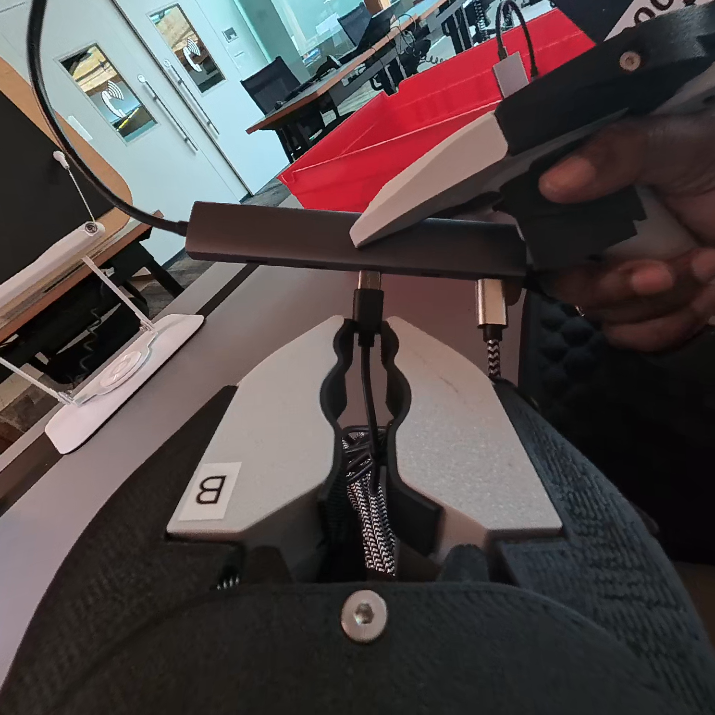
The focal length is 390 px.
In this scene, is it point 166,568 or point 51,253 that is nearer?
point 166,568

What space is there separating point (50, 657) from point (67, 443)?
0.506 m

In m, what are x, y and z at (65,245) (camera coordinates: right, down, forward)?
(-0.324, -0.126, 0.440)

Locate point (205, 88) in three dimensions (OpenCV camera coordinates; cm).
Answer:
(-178.4, -319.4, 457.4)

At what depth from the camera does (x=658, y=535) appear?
5.02 inches

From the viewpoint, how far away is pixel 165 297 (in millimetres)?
3684

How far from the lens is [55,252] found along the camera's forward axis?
0.435 metres

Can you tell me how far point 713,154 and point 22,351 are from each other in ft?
6.424

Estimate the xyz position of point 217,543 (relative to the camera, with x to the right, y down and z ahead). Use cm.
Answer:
(-2.2, 2.9, 6.3)

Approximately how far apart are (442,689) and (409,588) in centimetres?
1.1

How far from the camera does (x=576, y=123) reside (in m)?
0.109

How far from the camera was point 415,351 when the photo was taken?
113 mm

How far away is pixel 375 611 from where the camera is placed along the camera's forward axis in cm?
5.1

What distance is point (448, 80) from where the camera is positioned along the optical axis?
0.445 meters

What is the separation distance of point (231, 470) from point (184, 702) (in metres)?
0.039

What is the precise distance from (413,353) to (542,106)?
0.079 metres

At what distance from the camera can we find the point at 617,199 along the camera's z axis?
0.396 feet

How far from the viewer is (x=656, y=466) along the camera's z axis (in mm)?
137

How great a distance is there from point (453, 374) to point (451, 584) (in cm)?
6.0
